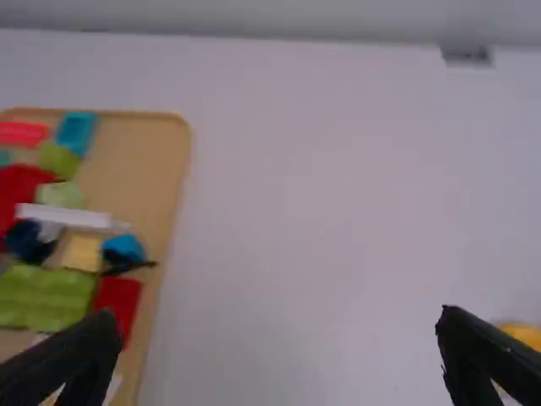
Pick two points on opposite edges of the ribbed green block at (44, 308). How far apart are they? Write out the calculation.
Real size ~ 5.7 cm
Edges: (42, 331), (50, 269)
Apparent size = sqrt((50 - 42)**2 + (331 - 269)**2) = 63 px
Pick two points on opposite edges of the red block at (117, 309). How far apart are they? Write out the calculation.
Real size ~ 4.0 cm
Edges: (94, 303), (136, 314)
Apparent size = sqrt((136 - 94)**2 + (314 - 303)**2) = 43 px
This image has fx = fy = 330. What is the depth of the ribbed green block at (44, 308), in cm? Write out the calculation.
Distance = focal length * real size / apparent size = 330 * 5.7 / 63 = 29.9 cm
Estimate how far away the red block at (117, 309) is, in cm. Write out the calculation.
Distance = focal length * real size / apparent size = 330 * 4.0 / 43 = 30.7 cm
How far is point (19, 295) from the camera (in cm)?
31.2
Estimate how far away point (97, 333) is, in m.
0.084
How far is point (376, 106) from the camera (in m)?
0.419
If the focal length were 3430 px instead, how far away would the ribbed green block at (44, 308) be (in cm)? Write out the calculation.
Distance = focal length * real size / apparent size = 3430 * 5.7 / 63 = 310.3 cm
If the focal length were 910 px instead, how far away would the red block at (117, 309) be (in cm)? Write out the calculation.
Distance = focal length * real size / apparent size = 910 * 4.0 / 43 = 84.7 cm
